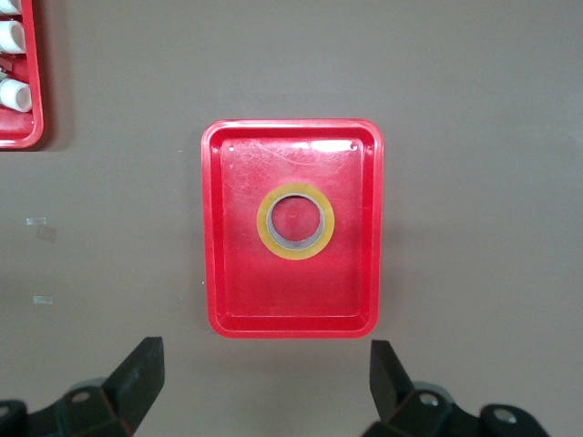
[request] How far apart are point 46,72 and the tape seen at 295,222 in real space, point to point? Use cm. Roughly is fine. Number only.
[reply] 44
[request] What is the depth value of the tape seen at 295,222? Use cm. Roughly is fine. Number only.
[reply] 55
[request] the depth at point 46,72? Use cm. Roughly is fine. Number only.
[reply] 53
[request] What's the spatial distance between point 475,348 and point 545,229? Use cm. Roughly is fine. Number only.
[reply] 22
